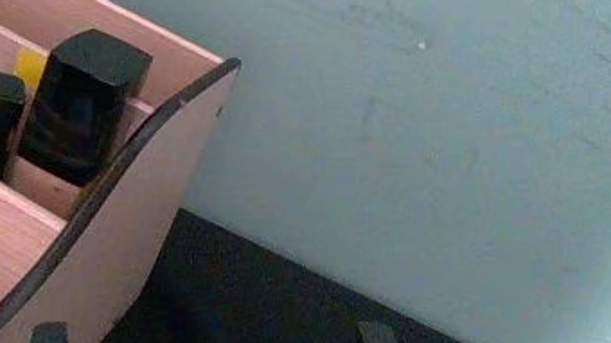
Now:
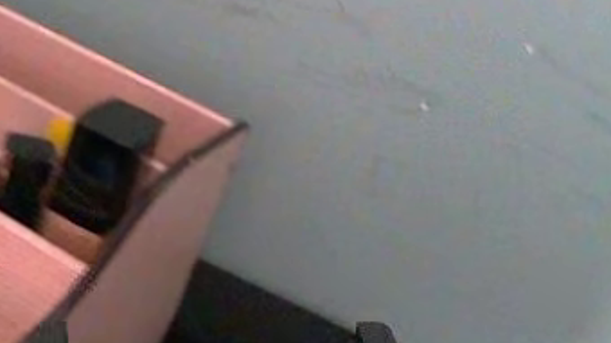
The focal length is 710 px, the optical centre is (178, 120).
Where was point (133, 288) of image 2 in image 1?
[115, 244]
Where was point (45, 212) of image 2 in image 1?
[15, 160]
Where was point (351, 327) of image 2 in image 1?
[334, 276]
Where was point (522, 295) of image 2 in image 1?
[513, 244]
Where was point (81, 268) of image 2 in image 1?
[59, 225]
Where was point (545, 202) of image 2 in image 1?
[544, 148]
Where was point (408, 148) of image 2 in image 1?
[403, 89]
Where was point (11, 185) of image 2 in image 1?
out of view
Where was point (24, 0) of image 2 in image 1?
out of view
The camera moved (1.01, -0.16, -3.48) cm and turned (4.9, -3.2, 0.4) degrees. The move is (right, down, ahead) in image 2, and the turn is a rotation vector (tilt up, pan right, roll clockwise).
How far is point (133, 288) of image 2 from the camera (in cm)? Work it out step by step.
Same point in image 1: (115, 244)
Lens distortion: small
Corrected for the turn = (115, 244) rotated by (-4.9, 3.2, -0.4) degrees = (155, 307)
Parallax in x = 155 - 133 = 22 px
Pixels from centre = 155 - 178 = -23 px
Depth = (focal length × move right - pixels from centre × move ahead) / parallax = (710 × 1.01 - (-23) × (-3.48)) / 22 = (717.1 - 80.04) / 22 = 637.06 / 22 = 29.0 cm
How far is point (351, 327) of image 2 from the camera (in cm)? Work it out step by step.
Same point in image 1: (334, 276)
Lens distortion: small
Corrected for the turn = (334, 276) rotated by (-4.9, 3.2, -0.4) degrees = (382, 342)
Parallax in x = 382 - 351 = 31 px
Pixels from centre = 382 - 178 = 204 px
Depth = (focal length × move right - pixels from centre × move ahead) / parallax = (710 × 1.01 - 204 × (-3.48)) / 31 = (717.1 - (-709.92)) / 31 = 1427.02 / 31 = 46.0 cm
